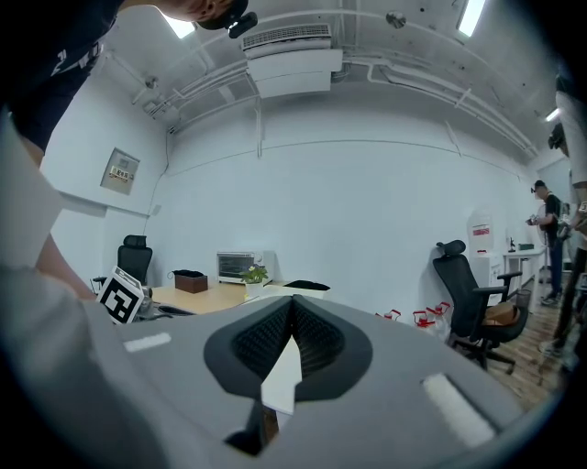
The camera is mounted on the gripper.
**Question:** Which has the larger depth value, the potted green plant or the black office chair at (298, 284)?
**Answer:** The black office chair.

